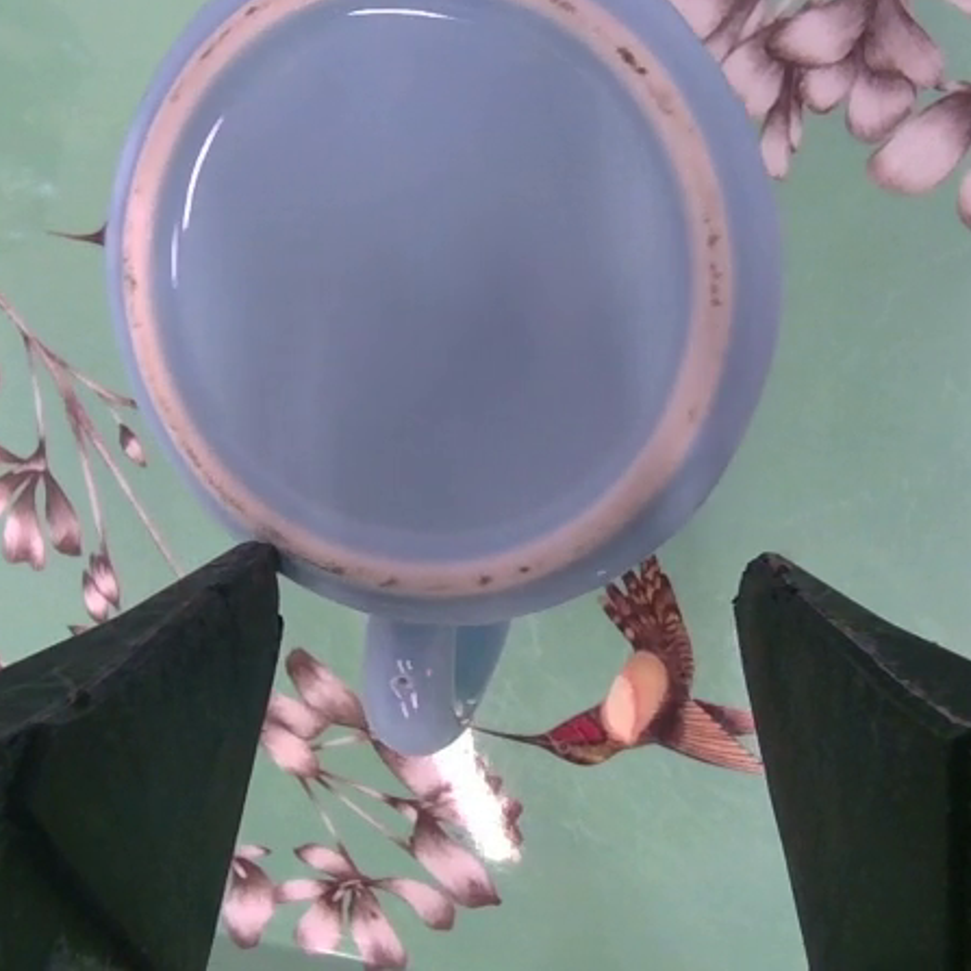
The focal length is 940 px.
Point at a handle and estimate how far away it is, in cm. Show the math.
Location: (431, 661)
Edges: (363, 685), (482, 689)
Size in the image = √((482 - 363)² + (689 - 685)²) = 119 px
Actual size ≈ 2.2 cm
Distance from the camera = focal length · actual size / size in the image = 940 · 2.2 / 119 = 17.4 cm
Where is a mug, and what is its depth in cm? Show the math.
Location: (444, 222)
Edges: (186, 477), (723, 78)
Size in the image = √((723 - 186)² + (477 - 78)²) = 669 px
Actual size ≈ 9.8 cm
Distance from the camera = focal length · actual size / size in the image = 940 · 9.8 / 669 = 13.8 cm
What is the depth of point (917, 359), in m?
0.199
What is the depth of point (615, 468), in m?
0.132
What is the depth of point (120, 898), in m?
0.090
